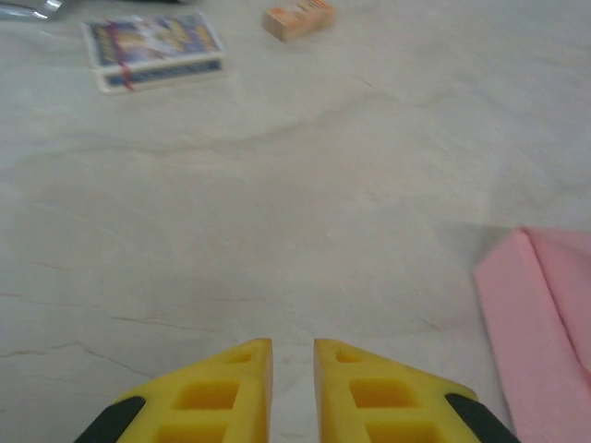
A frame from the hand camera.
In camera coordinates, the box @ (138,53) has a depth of twenty-five centimetres.
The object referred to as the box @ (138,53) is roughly nine centimetres long.
